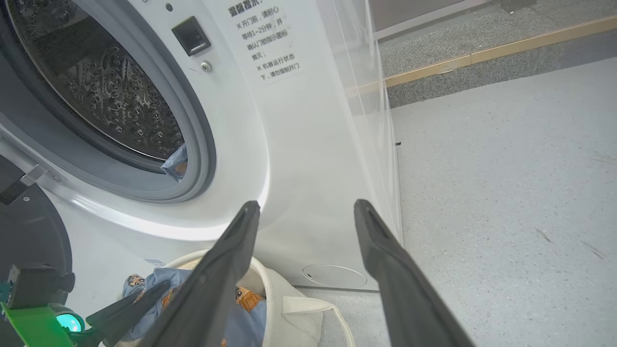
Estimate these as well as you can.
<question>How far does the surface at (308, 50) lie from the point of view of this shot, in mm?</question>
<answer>The surface at (308, 50) sits about 150 mm away.</answer>
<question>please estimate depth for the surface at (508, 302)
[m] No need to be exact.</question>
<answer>Maybe 0.37 m.</answer>
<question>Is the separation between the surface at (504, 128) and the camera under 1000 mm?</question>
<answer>yes</answer>
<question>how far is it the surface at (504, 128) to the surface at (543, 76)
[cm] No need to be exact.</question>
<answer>About 28 cm.</answer>
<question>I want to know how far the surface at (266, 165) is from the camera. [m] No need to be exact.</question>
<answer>Roughly 0.26 m.</answer>
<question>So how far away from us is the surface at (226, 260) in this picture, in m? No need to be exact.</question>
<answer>0.07 m, roughly.</answer>
